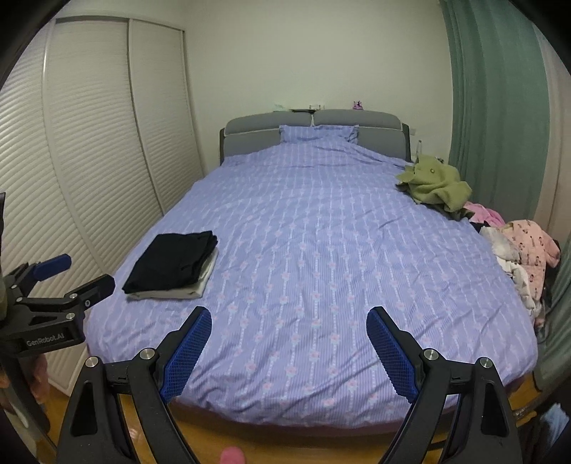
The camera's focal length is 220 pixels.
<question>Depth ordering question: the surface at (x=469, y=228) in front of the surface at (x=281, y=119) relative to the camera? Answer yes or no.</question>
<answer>yes</answer>
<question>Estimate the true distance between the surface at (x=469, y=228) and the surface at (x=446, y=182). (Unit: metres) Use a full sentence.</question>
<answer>The actual distance between the surface at (x=469, y=228) and the surface at (x=446, y=182) is close to 0.27m.</answer>
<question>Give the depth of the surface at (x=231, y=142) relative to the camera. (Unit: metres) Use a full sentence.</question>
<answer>The z-distance from the camera to the surface at (x=231, y=142) is 1.96m.</answer>
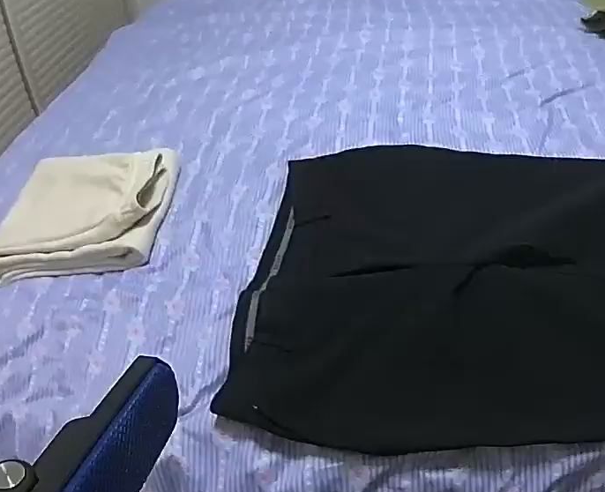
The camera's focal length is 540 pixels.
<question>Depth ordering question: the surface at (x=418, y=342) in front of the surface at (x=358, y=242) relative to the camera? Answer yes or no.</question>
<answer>yes</answer>
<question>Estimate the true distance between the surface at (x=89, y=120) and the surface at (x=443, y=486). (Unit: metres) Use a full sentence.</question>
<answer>The actual distance between the surface at (x=89, y=120) and the surface at (x=443, y=486) is close to 0.99m.</answer>
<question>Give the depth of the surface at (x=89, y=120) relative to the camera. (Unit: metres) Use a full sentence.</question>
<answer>The z-distance from the camera to the surface at (x=89, y=120) is 1.10m.</answer>
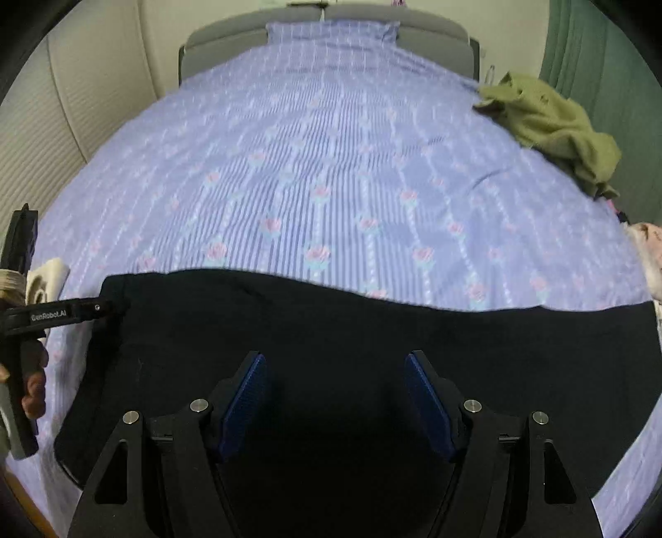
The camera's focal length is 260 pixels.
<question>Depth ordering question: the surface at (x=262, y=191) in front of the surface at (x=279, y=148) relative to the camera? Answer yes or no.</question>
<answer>yes</answer>
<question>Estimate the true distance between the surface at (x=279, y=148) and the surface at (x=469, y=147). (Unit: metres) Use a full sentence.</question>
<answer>The actual distance between the surface at (x=279, y=148) and the surface at (x=469, y=147) is close to 0.33m.</answer>
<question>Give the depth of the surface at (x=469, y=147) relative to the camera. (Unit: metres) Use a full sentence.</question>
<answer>The z-distance from the camera to the surface at (x=469, y=147) is 0.37m.</answer>
